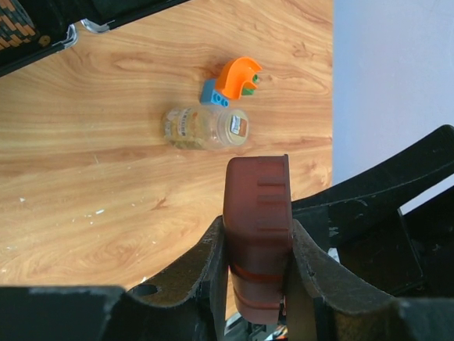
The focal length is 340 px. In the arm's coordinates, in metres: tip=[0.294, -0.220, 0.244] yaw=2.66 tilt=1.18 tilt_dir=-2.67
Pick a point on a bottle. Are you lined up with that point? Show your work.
Bottle: pixel (201, 127)
Where the gripper would land if it went straight down: (32, 195)
Offset right in the image ≈ 0.136 m
Offset up in the image ≈ 0.069 m
Image right, in the arm's axes = (cos(yaw), sin(yaw)) = (cos(2.66), sin(2.66)) = (-0.886, 0.463)
Image up, in the arm's axes = (-sin(yaw), cos(yaw)) = (-0.463, -0.886)
Move = offset right * image right + offset up * image up = 0.136 * (-0.886, 0.463) + 0.069 * (-0.463, -0.886) = (-0.152, 0.002) m
New position = tip + move = (0.294, -0.220) + (-0.152, 0.002) = (0.142, -0.218) m
Distance to move = sqrt((-0.152)^2 + 0.002^2) = 0.152 m
Lined up (within 0.02 m)? 0.152 >= 0.02, so no
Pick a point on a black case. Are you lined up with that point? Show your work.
Black case: pixel (105, 11)
Where the gripper would land if it went straight down: (32, 195)
Offset right in the image ≈ 0.033 m
Offset up in the image ≈ 0.151 m
Image right, in the arm's axes = (cos(yaw), sin(yaw)) = (cos(2.66), sin(2.66)) = (-0.886, 0.463)
Image up, in the arm's axes = (-sin(yaw), cos(yaw)) = (-0.463, -0.886)
Move = offset right * image right + offset up * image up = 0.033 * (-0.886, 0.463) + 0.151 * (-0.463, -0.886) = (-0.099, -0.119) m
New position = tip + move = (0.294, -0.220) + (-0.099, -0.119) = (0.195, -0.339) m
Distance to move = sqrt((-0.099)^2 + (-0.119)^2) = 0.155 m
Lined up (within 0.02 m)? 0.155 >= 0.02, so no
